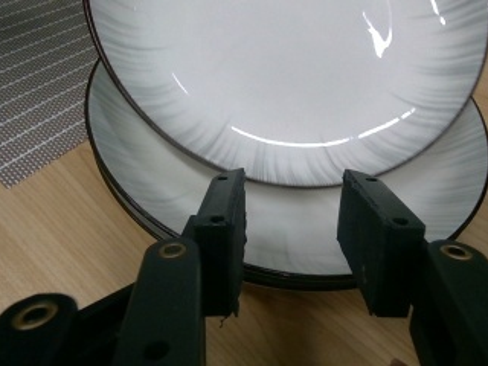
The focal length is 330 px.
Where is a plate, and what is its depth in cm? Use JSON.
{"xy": [299, 90], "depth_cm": 17.2}
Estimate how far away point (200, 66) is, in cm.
16.6
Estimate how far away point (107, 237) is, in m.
0.14
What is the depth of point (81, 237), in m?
0.14
